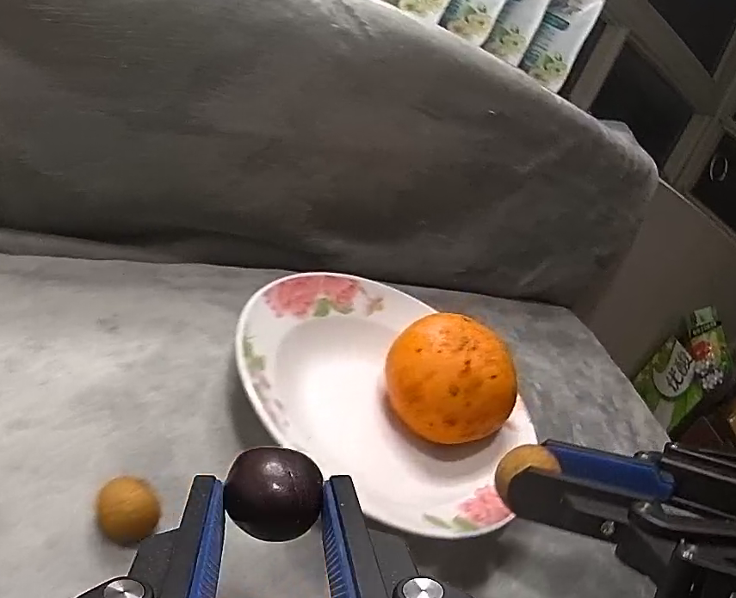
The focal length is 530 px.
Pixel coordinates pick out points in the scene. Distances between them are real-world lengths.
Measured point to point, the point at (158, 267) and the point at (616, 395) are forty-one centimetres apart.
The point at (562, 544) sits twenty-seven centimetres from the camera.
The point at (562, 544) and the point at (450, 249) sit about twenty-five centimetres from each other.
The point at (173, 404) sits twenty-three centimetres from the camera.
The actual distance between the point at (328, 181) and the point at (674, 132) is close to one hundred ninety-four centimetres.
